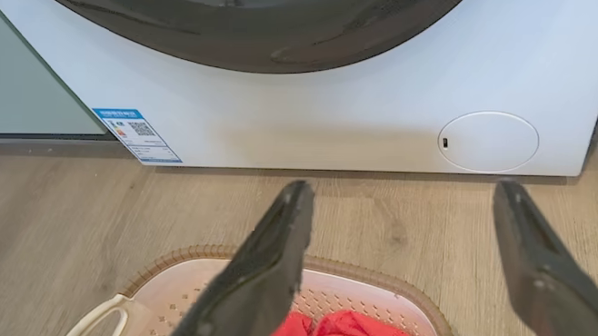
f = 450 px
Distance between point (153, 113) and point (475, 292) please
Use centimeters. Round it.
43 cm
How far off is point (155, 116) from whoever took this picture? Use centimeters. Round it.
59 cm
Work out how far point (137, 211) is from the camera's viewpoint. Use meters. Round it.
0.70 m
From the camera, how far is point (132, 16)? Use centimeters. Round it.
42 cm
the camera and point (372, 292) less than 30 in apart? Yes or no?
yes
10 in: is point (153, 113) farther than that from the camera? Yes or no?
yes
